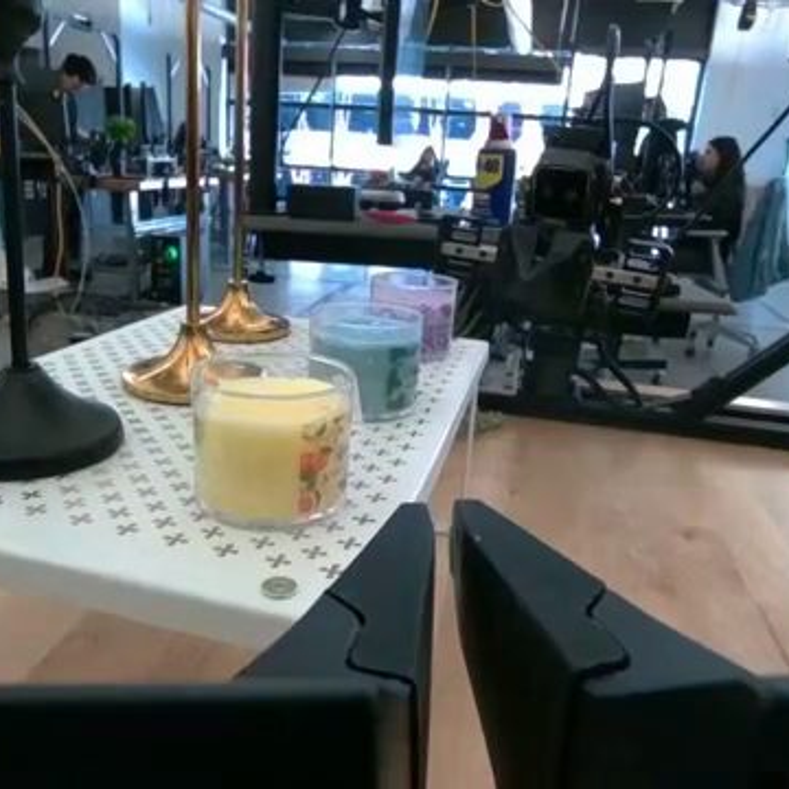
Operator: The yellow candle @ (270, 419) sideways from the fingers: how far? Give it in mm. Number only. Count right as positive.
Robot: -39
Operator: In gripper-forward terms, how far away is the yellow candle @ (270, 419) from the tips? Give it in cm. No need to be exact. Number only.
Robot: 10
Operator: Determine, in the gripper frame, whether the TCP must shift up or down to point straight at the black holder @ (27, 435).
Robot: down
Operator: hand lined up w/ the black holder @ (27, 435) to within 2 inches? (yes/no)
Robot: No
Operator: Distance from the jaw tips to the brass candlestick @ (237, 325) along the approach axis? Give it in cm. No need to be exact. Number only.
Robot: 32
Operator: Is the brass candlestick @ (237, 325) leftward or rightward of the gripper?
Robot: left
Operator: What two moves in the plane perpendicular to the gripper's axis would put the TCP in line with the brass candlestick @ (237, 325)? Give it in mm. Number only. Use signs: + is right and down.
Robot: -89, 46
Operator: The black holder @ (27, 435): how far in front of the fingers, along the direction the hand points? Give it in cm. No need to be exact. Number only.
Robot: 12
